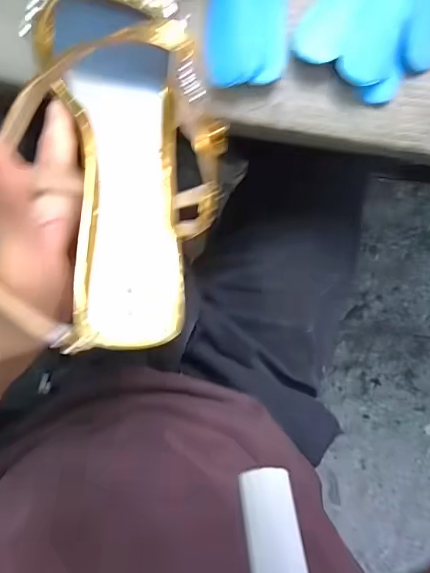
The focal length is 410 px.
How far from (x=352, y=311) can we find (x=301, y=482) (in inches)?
30.75

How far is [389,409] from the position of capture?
118.6 cm

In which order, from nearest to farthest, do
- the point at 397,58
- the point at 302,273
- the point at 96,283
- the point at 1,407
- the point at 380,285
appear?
the point at 96,283, the point at 397,58, the point at 1,407, the point at 302,273, the point at 380,285

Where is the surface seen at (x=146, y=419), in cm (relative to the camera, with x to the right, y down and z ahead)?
(-5.5, 9.9, 32.8)

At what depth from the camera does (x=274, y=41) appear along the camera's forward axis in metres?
0.252

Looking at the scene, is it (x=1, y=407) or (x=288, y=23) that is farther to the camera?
(x=1, y=407)

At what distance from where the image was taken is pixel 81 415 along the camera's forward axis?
331 millimetres

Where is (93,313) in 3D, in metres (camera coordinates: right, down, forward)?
(-0.059, 0.012, 0.197)

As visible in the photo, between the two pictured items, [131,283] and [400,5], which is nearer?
[131,283]

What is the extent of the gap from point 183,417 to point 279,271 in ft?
0.523

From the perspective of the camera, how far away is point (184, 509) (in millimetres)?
276

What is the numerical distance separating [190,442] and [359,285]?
839 mm

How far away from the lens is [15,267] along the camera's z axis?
0.522ft

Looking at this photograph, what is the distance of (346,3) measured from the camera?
0.254m

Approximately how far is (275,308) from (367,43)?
23.5 cm

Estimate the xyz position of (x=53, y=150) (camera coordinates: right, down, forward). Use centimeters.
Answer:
(-8.7, -7.4, 20.8)

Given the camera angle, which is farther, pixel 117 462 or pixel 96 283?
pixel 117 462

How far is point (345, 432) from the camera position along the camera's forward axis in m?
1.199

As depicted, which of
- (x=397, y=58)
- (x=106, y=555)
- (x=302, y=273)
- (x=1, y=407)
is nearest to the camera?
(x=106, y=555)

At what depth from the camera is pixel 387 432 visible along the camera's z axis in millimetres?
1205

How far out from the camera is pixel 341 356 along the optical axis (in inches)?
43.82

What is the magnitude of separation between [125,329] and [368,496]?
1.237m

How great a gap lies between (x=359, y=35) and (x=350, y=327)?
91.3 cm
